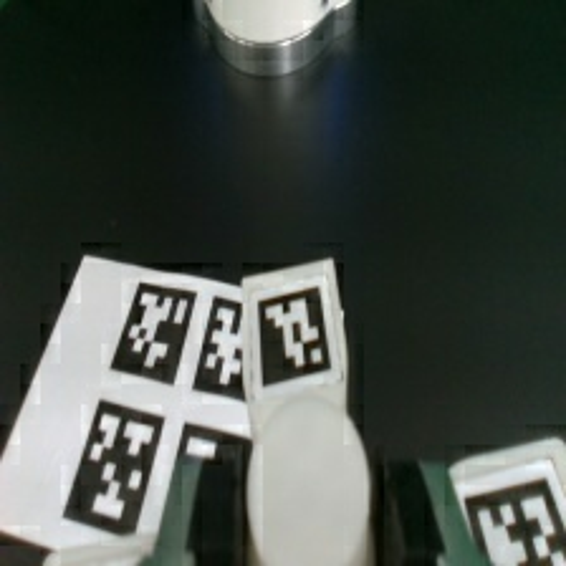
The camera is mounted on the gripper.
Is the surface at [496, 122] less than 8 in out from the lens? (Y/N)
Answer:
N
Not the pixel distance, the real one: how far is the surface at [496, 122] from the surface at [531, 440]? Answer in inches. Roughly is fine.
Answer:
7 in
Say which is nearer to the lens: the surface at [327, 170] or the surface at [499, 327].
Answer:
The surface at [499, 327]
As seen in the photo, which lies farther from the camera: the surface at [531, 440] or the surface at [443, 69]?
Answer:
The surface at [443, 69]
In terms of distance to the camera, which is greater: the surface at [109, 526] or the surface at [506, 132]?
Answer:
The surface at [506, 132]
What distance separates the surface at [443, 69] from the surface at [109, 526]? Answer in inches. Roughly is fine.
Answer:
15 in
